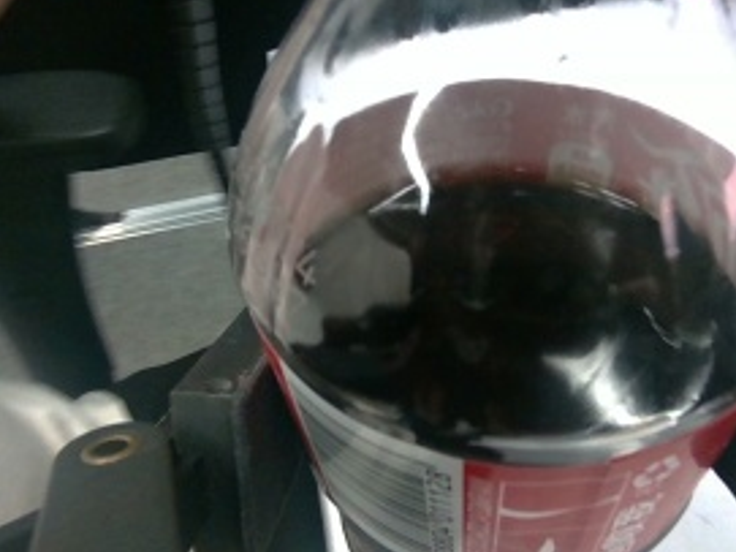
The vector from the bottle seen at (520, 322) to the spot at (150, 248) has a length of 161 centimetres.
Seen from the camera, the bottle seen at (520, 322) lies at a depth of 5 centimetres.
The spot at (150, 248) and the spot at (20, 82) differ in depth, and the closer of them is the spot at (20, 82).
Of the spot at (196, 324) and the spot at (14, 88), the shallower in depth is the spot at (14, 88).
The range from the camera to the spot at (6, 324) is 50 centimetres.
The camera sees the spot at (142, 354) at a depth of 131 centimetres.
